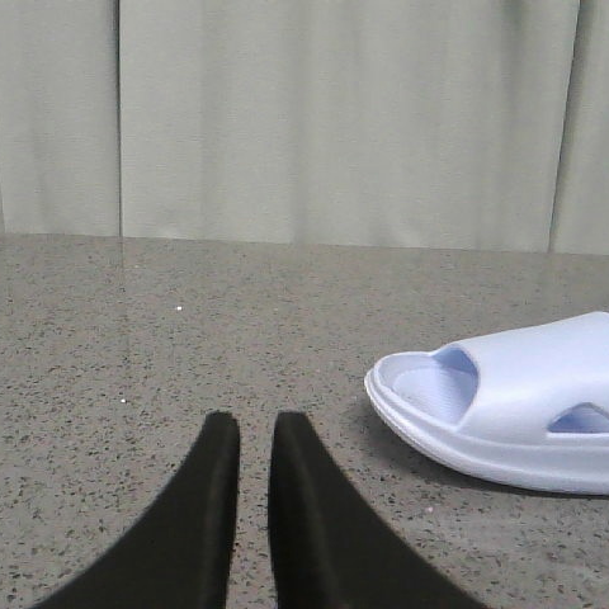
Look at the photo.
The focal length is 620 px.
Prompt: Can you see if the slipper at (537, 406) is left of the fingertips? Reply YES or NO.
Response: NO.

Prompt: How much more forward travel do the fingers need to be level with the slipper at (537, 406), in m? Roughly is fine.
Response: Approximately 0.14 meters.

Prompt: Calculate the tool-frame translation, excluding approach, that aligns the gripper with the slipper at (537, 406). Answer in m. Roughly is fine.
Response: Right: 0.12 meters and down: 0.07 meters.

